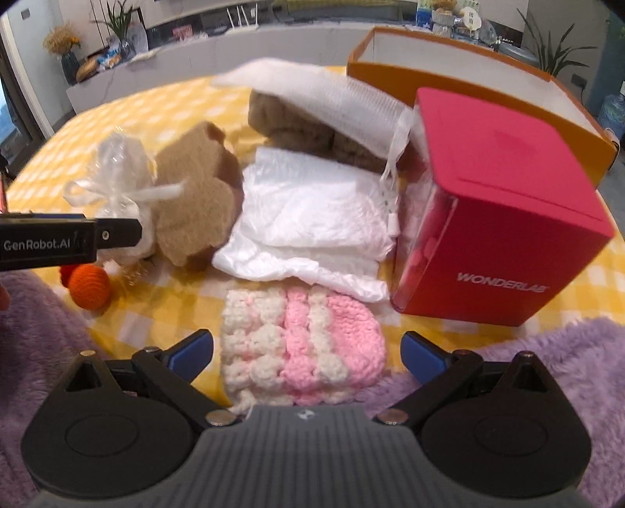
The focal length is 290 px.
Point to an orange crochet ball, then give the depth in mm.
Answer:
[88,287], 204 mm

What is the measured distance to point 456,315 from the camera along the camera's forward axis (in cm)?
20.8

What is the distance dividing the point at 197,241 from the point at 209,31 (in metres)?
2.029

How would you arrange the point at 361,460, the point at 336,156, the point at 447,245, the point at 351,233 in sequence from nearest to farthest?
the point at 361,460 < the point at 447,245 < the point at 351,233 < the point at 336,156

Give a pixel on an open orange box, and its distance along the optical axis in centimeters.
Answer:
[469,55], 30.1 centimeters

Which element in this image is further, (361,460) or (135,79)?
(135,79)

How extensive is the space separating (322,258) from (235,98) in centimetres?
38.8

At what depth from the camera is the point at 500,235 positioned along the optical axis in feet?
0.417

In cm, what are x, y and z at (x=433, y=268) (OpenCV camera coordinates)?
(7.4, 0.2, 16.3)

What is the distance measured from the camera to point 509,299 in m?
0.172

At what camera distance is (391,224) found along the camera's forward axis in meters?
0.213

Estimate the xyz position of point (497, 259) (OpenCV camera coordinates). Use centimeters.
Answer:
(10.7, -0.3, 14.1)

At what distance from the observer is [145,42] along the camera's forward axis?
1.433 meters

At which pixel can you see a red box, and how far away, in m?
(496,219), 0.120 m

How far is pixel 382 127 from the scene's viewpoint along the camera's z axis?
0.196 m

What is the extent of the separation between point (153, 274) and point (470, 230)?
256mm

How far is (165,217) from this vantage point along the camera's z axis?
21.9 centimetres

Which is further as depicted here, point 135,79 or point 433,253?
point 135,79

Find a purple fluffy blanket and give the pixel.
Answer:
(547, 352)

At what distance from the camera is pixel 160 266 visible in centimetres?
25.1

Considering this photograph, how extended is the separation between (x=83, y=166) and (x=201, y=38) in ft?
5.311
